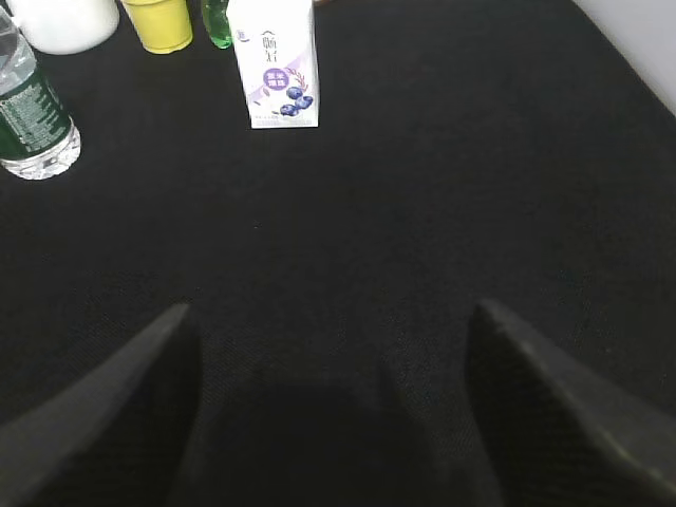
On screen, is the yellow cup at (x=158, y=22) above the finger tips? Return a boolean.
true
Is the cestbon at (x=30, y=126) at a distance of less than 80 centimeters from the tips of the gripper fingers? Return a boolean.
true
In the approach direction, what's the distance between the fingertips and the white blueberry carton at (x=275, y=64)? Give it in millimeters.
approximately 278 millimeters
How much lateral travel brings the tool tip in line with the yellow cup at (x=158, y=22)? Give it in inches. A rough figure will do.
6 inches to the left
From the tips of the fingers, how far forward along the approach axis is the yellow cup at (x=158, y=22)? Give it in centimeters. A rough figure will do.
approximately 39 centimeters
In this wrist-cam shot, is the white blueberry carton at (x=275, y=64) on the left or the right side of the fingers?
left
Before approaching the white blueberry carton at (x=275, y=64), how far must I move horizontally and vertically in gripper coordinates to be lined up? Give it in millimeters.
36 millimeters to the left, 31 millimeters up
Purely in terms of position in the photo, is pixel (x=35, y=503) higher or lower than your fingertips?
lower
